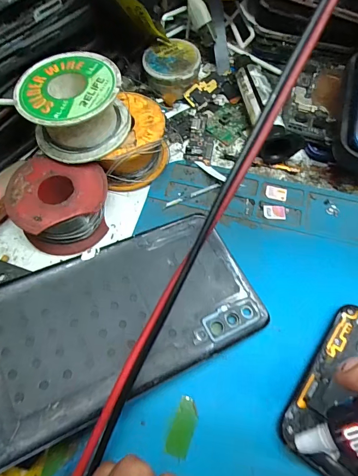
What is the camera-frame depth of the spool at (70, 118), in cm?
18.6
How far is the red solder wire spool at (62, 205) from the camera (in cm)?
19.0
